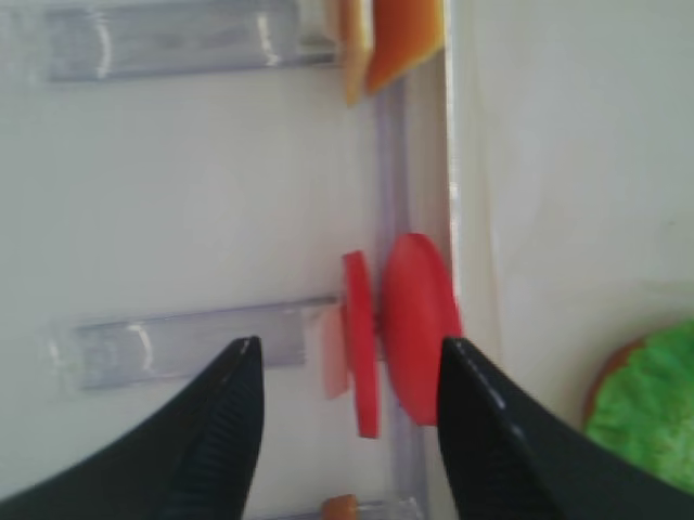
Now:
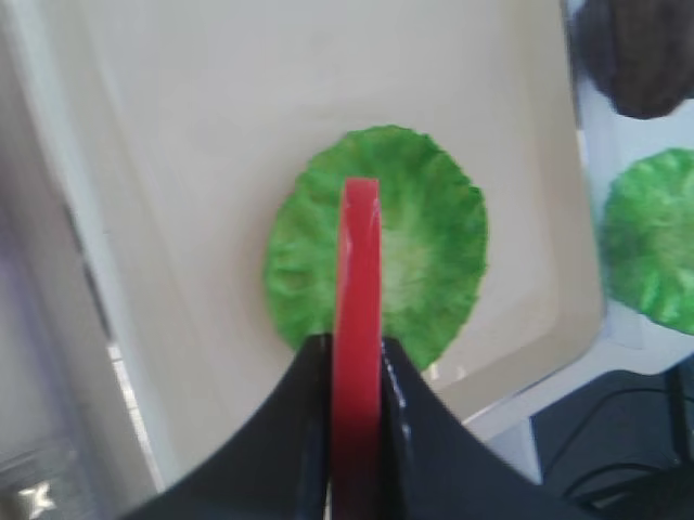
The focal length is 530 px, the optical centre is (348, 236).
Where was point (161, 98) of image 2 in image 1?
[531, 258]
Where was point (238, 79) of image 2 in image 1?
[596, 250]
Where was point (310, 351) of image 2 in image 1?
on the gripper
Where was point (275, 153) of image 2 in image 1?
[613, 315]
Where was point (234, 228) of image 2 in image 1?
[563, 370]
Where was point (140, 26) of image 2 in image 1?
[530, 202]
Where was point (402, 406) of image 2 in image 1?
on the gripper
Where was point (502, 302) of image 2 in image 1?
out of view
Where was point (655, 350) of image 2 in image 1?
out of view
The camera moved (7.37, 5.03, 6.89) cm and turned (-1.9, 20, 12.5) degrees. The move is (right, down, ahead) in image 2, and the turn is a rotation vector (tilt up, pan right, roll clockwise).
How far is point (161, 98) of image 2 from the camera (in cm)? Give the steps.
Same point in image 1: (531, 258)
Lens distortion: small
Corrected for the turn = (531, 258) rotated by (1.9, -20, -12.5) degrees = (339, 221)
Shift in x = 339 - 161 = 178 px
Pixels from centre = 339 - 348 = -9 px
Depth = (focal length * move right - pixels from centre * move ahead) / shift = (530 * 7.37 - (-9) * 6.89) / 178 = (3906.1 - (-62.01)) / 178 = 3968.11 / 178 = 22.3 cm
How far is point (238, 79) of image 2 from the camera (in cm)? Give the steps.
Same point in image 1: (596, 250)
Lens distortion: small
Corrected for the turn = (596, 250) rotated by (1.9, -20, -12.5) degrees = (392, 202)
Shift in x = 392 - 238 = 154 px
Pixels from centre = 392 - 348 = 44 px
Depth = (focal length * move right - pixels from centre * move ahead) / shift = (530 * 7.37 - 44 * 6.89) / 154 = (3906.1 - 303.16) / 154 = 3602.94 / 154 = 23.4 cm
